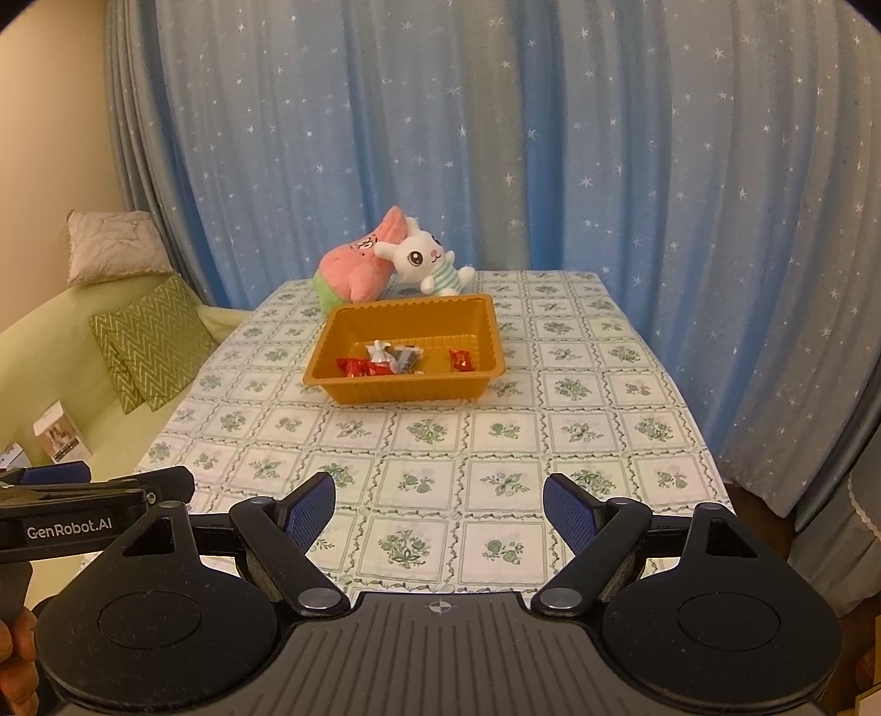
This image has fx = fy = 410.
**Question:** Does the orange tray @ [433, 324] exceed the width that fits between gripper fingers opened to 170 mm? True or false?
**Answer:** True

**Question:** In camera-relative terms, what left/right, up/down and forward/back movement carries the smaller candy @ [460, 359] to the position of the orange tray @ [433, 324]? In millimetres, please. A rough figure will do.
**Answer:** 43 mm left; 62 mm up; 65 mm forward

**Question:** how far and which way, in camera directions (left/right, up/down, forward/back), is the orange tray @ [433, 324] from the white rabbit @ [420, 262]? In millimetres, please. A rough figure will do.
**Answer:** 25 mm right; 128 mm down; 63 mm back

